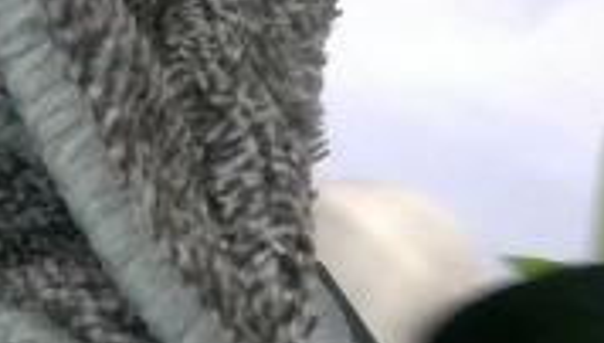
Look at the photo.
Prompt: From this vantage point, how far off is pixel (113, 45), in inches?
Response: 2.9 in

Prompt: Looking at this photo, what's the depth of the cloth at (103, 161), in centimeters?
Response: 7.1 cm

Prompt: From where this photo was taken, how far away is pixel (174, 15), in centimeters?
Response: 8.5 cm

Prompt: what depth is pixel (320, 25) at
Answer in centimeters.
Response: 9.5 cm

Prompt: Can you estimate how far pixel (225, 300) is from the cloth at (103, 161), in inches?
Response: 0.7 in

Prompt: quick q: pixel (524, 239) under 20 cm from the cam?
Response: no

